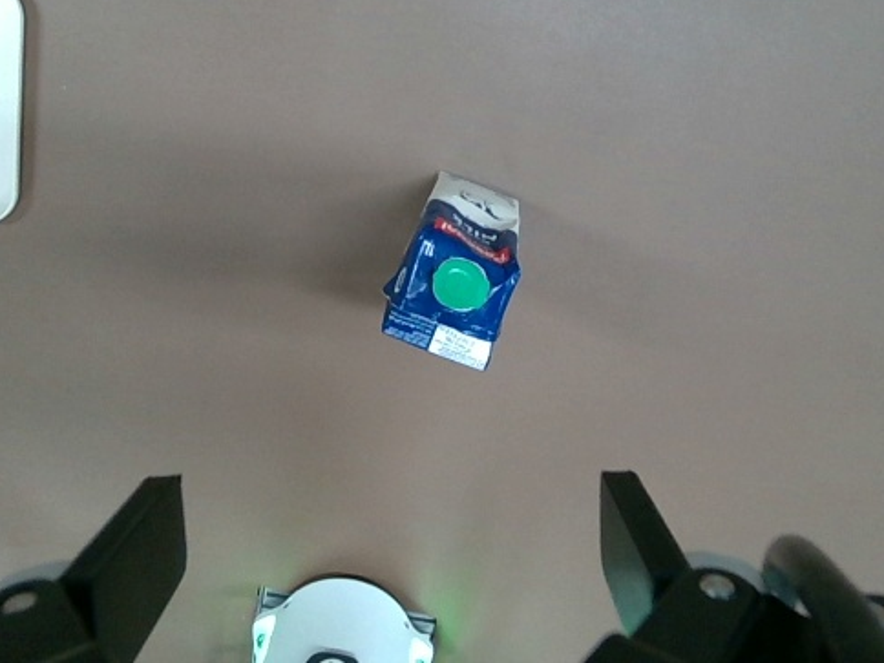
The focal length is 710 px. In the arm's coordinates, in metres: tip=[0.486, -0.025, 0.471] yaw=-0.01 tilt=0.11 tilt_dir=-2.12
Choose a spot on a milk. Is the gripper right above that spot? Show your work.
Milk: at (453, 271)
Where the gripper would land: (446, 210)
Offset right in the image ≈ 0.007 m
Offset up in the image ≈ -0.026 m
Image right, in the arm's axes = (cos(yaw), sin(yaw)) = (cos(-0.01), sin(-0.01)) = (1.000, -0.010)
Image up, in the arm's axes = (-sin(yaw), cos(yaw)) = (0.010, 1.000)
Move = offset right × image right + offset up × image up = 0.007 × (1.000, -0.010) + (-0.026) × (0.010, 1.000) = (0.007, -0.026) m
New position = tip + move = (0.486, -0.025) + (0.007, -0.026) = (0.493, -0.051) m
Distance to move = √(0.007² + (-0.026)²) = 0.027 m
Lined up (within 0.02 m)? 0.027 ≥ 0.02, so no
